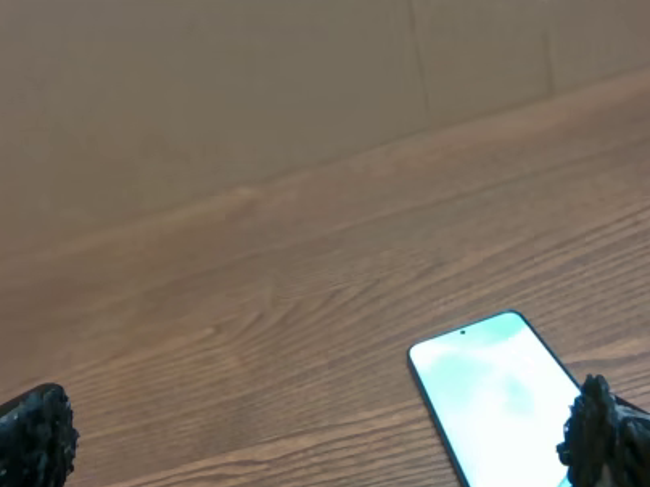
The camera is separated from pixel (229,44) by 55 centimetres.
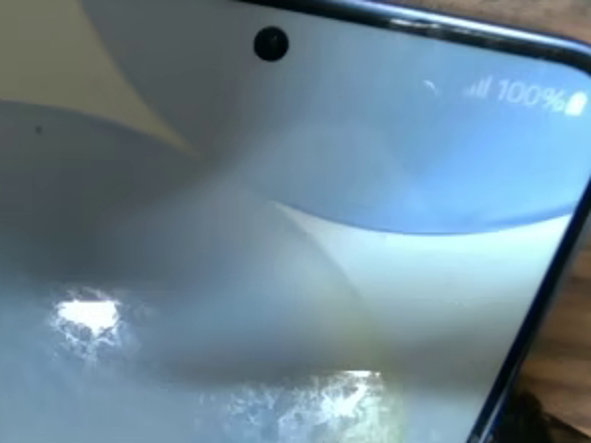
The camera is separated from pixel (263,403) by 9 centimetres.
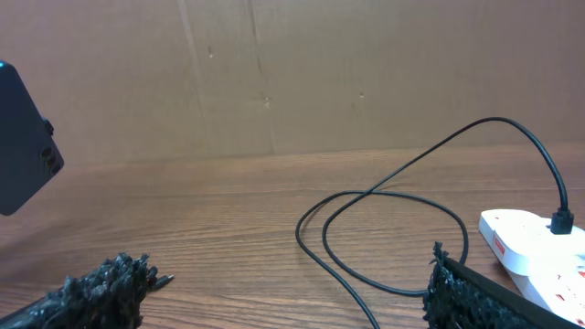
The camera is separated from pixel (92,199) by 58 centimetres.
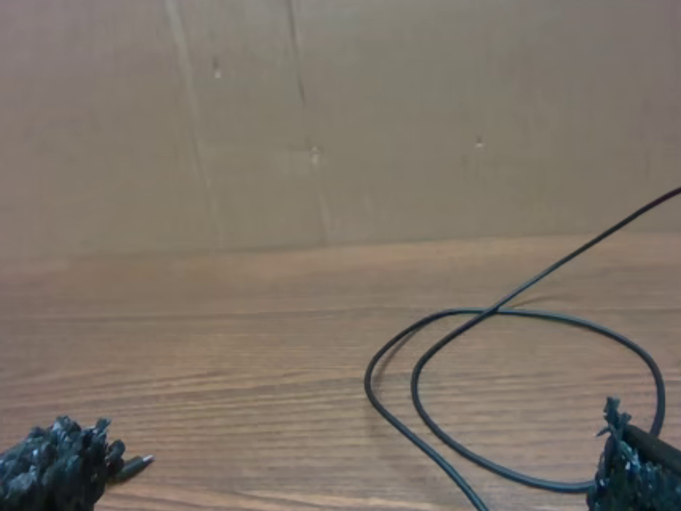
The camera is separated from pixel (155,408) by 41 centimetres.
